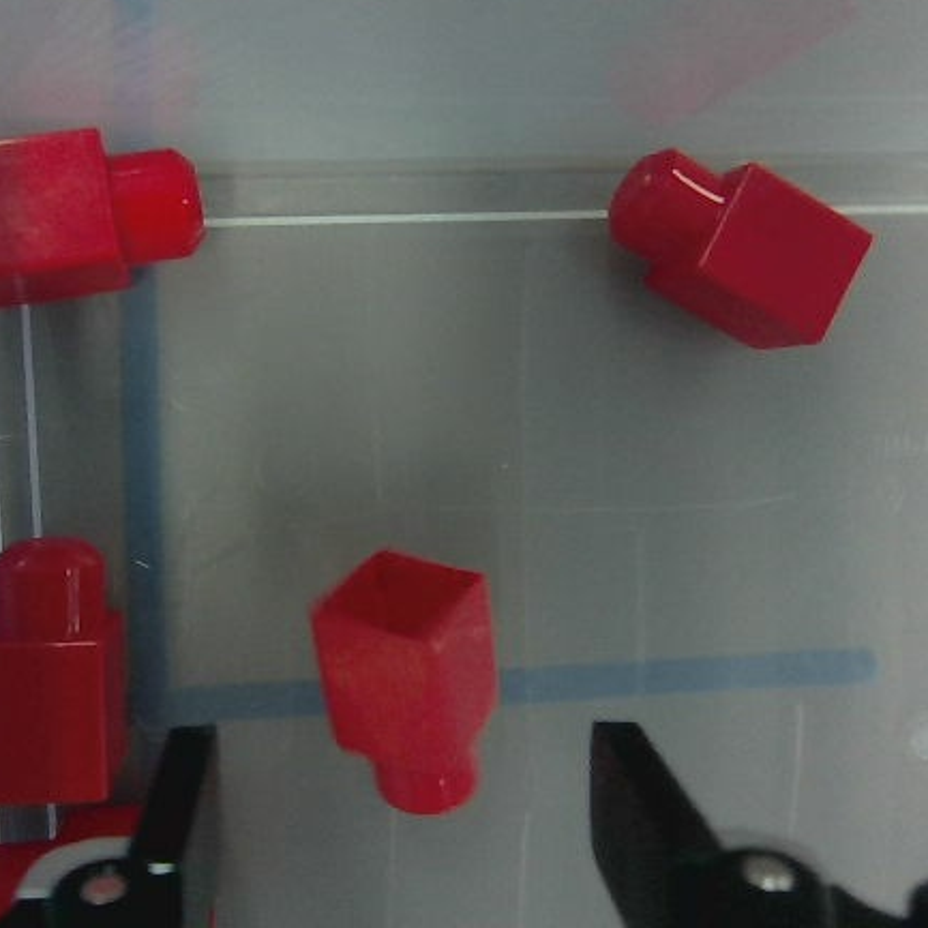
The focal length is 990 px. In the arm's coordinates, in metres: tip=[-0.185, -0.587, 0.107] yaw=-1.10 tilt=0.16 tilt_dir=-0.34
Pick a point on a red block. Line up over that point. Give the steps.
Red block: pixel (403, 682)
Spot straight below the gripper: (349, 673)
Error right in the image ≈ 0.011 m
Error up in the image ≈ 0.000 m
Image right, in the arm's axes = (cos(yaw), sin(yaw)) = (cos(-1.10), sin(-1.10)) = (0.454, -0.891)
Image up, in the arm's axes = (-sin(yaw), cos(yaw)) = (0.891, 0.454)
Move = error right × image right + error up × image up = 0.011 × (0.454, -0.891) + 0.000 × (0.891, 0.454) = (0.005, -0.010) m
Goal = tip + move = (-0.185, -0.587) + (0.005, -0.010) = (-0.180, -0.597) m
Distance to move = √(0.005² + (-0.010)²) = 0.011 m
Lined up before moving (within 0.02 m)? 0.011 < 0.02, so yes
